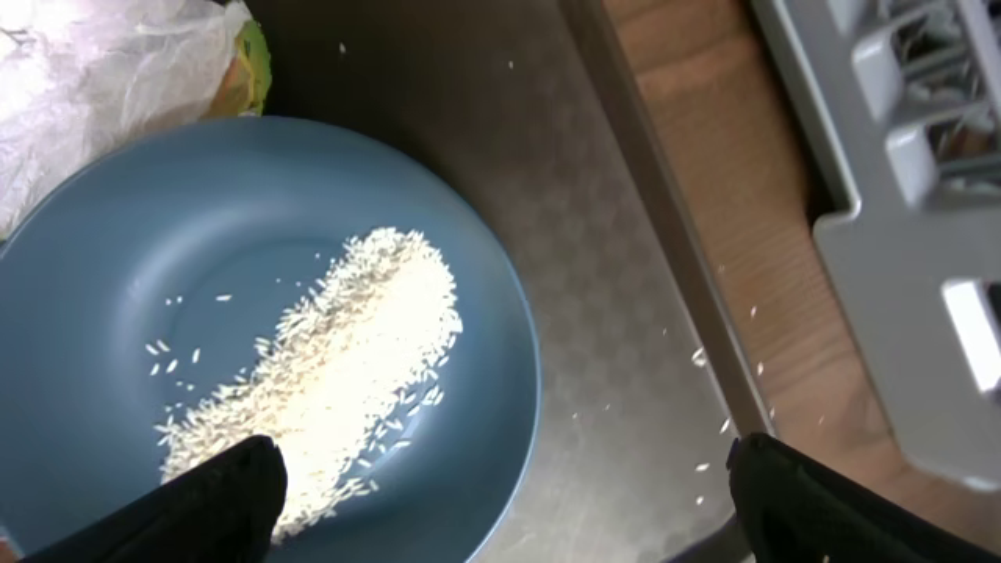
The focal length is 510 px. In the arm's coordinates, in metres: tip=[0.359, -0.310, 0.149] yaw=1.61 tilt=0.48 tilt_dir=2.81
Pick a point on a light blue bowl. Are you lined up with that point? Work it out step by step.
Light blue bowl: at (204, 216)
Where the gripper would land: (444, 347)
Error right in the picture ~ -0.105 m
Error up in the picture ~ 0.058 m
Picture right, in the arm's axes = (cos(yaw), sin(yaw)) = (cos(1.61), sin(1.61)) = (-0.039, 0.999)
Picture up, in the arm's axes = (-sin(yaw), cos(yaw)) = (-0.999, -0.039)
Move = error right * picture right + error up * picture up = -0.105 * (-0.039, 0.999) + 0.058 * (-0.999, -0.039) = (-0.054, -0.107) m
Target = tip + move = (0.359, -0.310) + (-0.054, -0.107) = (0.305, -0.417) m
Length of the move = sqrt((-0.054)**2 + (-0.107)**2) = 0.120 m
Lined up (within 0.02 m)? 0.120 >= 0.02, so no
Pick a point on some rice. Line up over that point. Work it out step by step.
Rice: at (363, 337)
Where the gripper would land: (444, 347)
Error right in the picture ~ -0.037 m
Error up in the picture ~ 0.005 m
Picture right, in the arm's axes = (cos(yaw), sin(yaw)) = (cos(1.61), sin(1.61)) = (-0.039, 0.999)
Picture up, in the arm's axes = (-sin(yaw), cos(yaw)) = (-0.999, -0.039)
Move = error right * picture right + error up * picture up = -0.037 * (-0.039, 0.999) + 0.005 * (-0.999, -0.039) = (-0.004, -0.037) m
Target = tip + move = (0.359, -0.310) + (-0.004, -0.037) = (0.355, -0.347) m
Length of the move = sqrt((-0.004)**2 + (-0.037)**2) = 0.037 m
Lined up before the move (within 0.02 m)? 0.037 >= 0.02, so no
